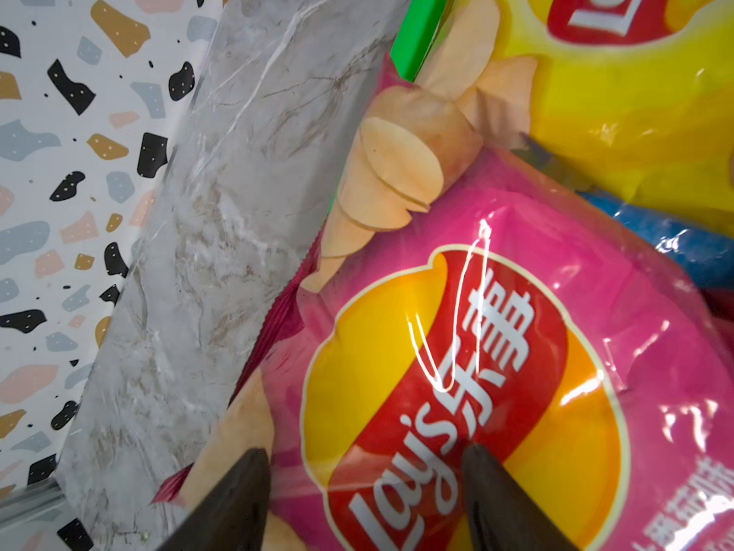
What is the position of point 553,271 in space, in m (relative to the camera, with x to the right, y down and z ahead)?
(0.054, -0.001, 0.089)

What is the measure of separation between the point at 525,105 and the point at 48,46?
0.443 m

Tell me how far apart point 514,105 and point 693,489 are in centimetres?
11.9

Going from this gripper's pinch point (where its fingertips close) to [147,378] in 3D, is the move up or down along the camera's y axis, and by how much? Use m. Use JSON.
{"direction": "down", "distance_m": 0.071}

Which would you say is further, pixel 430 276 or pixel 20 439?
pixel 20 439

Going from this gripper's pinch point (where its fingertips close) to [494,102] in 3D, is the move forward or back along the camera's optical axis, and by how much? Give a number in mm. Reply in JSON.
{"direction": "forward", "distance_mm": 27}

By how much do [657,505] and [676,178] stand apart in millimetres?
92

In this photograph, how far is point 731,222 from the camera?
0.098m

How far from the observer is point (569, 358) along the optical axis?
8.5cm

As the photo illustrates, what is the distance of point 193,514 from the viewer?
66 millimetres

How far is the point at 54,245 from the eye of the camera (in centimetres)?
36.7

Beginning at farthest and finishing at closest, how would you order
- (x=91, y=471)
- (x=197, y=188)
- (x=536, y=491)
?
(x=91, y=471) → (x=197, y=188) → (x=536, y=491)

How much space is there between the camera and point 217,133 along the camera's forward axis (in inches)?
15.01

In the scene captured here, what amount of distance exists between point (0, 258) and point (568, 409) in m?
0.517

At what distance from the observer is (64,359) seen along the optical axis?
1.369 ft

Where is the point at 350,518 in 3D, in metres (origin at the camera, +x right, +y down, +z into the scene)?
(-0.005, 0.069, 0.092)

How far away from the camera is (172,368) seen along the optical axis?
1.235ft

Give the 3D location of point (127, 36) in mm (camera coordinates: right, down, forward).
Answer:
(-269, -251, 354)

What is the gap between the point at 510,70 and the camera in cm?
11.7

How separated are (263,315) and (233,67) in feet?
0.937

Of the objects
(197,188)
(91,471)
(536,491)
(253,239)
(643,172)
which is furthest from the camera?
(91,471)

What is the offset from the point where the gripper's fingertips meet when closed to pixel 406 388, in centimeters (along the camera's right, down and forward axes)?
(1.2, -2.1, 0.1)

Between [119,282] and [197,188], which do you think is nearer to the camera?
[197,188]

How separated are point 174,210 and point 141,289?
110mm

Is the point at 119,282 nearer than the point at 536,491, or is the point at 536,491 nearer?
the point at 536,491

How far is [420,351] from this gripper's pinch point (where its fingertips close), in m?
0.036

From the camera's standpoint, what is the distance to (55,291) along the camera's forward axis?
1.256 feet
